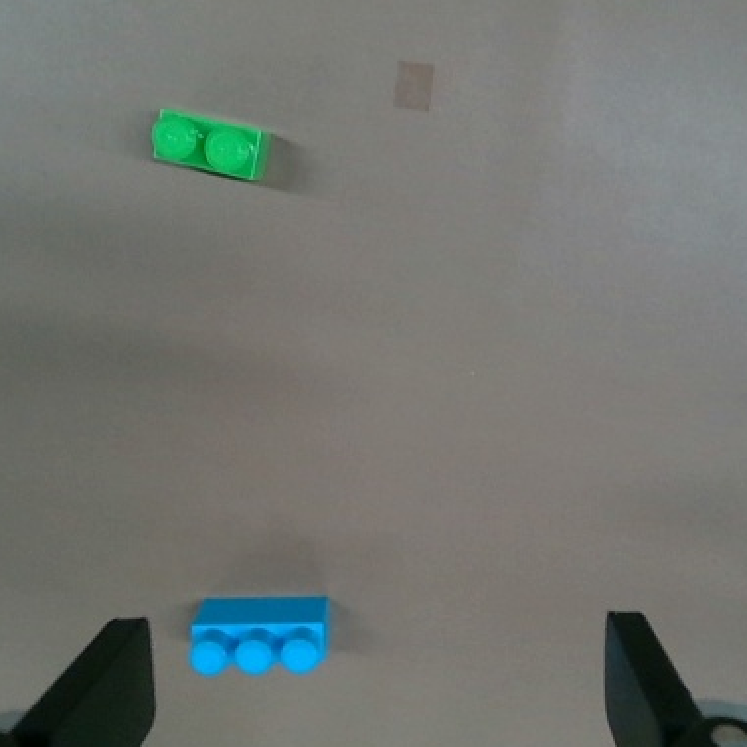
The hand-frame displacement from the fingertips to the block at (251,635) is 118 mm left, 182 mm down and 365 mm forward.
